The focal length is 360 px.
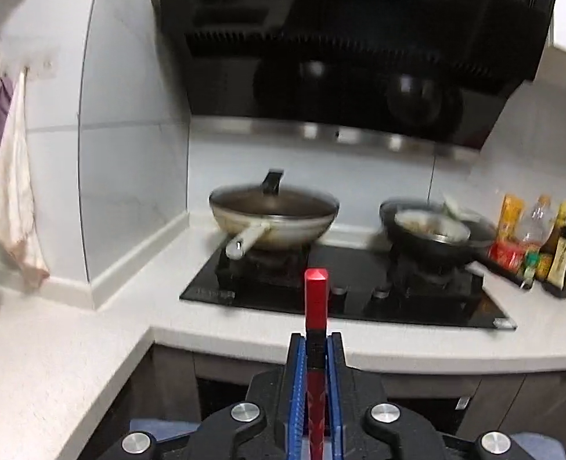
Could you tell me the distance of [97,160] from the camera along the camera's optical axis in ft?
2.045

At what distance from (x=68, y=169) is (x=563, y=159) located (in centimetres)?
146.7

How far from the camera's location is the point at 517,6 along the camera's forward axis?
538 mm

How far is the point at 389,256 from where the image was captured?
0.999m

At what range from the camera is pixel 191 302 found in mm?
720

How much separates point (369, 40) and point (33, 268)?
849 millimetres

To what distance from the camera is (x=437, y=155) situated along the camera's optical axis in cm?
104.8

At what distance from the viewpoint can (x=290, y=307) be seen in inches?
28.67

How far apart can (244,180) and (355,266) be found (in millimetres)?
455

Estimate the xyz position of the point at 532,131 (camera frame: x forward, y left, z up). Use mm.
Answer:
(975, -842, 355)

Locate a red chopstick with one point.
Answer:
[315, 332]

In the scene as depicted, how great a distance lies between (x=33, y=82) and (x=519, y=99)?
1351 mm

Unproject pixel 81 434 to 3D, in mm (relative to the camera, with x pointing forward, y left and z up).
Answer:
(373, 285, -272)

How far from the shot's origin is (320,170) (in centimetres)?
110.8

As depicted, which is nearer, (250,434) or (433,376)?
(250,434)

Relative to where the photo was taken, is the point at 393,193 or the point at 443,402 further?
the point at 393,193

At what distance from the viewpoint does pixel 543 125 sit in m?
0.961

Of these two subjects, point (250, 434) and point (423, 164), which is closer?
point (250, 434)
